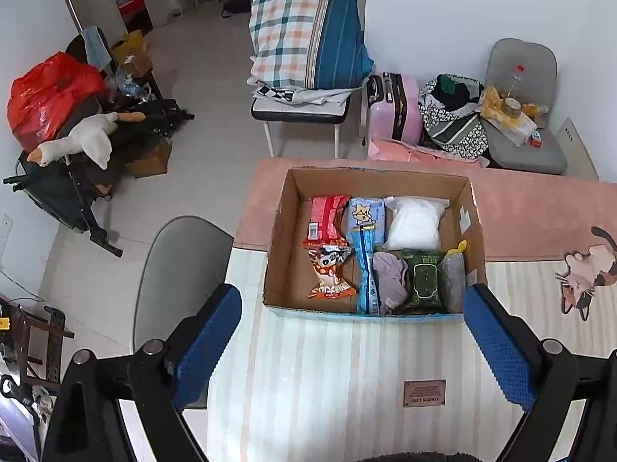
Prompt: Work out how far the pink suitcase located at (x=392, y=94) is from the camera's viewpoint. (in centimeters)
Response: The camera is 114.2 cm from the pink suitcase located at (x=392, y=94).

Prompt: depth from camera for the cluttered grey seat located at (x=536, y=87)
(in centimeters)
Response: Roughly 109.0 cm from the viewpoint.

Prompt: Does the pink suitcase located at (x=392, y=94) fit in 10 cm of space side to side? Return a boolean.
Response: false

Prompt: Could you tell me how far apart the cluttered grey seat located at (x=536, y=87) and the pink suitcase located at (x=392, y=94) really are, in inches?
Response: Around 28.3 in.

